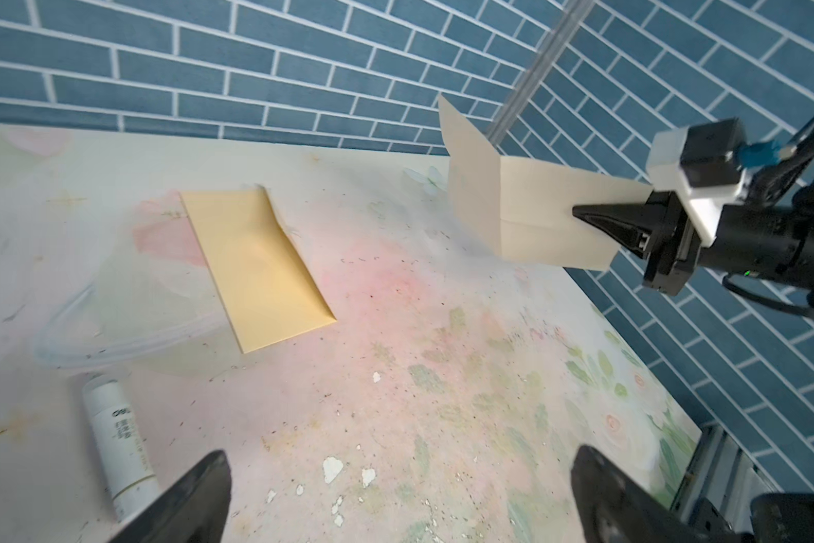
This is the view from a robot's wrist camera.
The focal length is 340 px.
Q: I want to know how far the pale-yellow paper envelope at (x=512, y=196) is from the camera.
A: Close to 14.6 inches.
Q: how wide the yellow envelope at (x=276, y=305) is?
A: Around 4.0 inches across.
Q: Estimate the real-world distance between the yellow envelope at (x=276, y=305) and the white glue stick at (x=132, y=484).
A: Straight line: 7.4 inches.
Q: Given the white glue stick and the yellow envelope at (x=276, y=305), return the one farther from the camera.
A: The yellow envelope, it's more distant.
